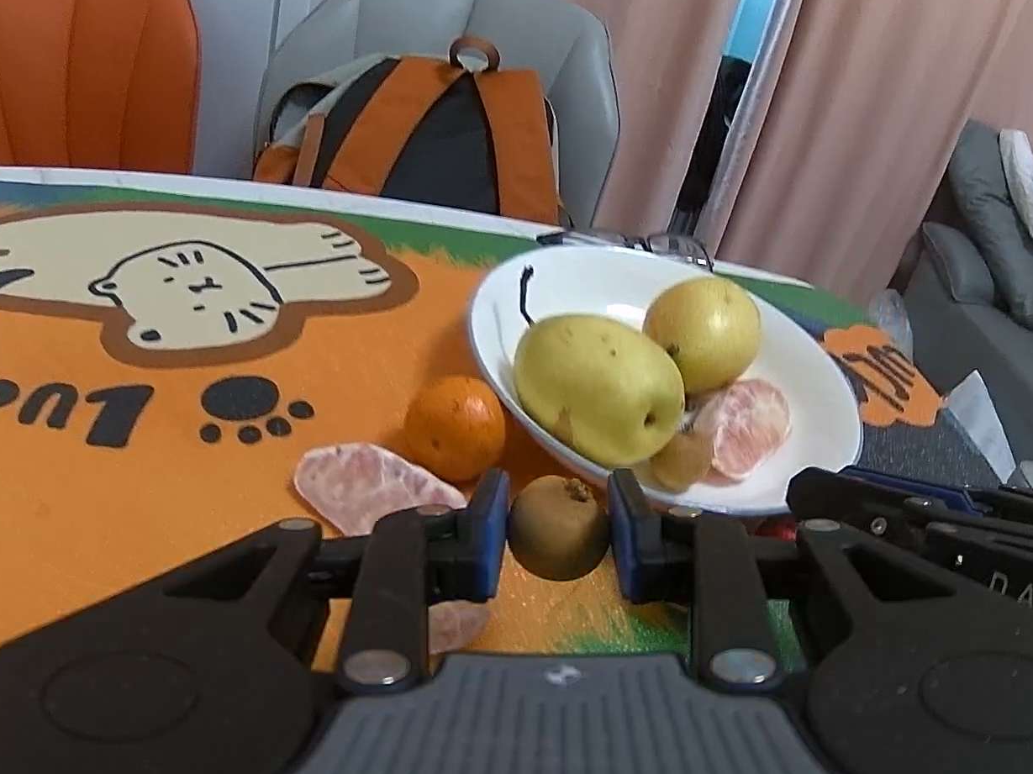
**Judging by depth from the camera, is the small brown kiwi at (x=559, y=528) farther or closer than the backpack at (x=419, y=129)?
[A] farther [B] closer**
B

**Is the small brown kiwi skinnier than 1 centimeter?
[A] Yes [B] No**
B

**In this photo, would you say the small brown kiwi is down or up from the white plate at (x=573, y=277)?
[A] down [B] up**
A

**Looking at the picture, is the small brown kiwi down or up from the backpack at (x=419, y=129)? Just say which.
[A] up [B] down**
B

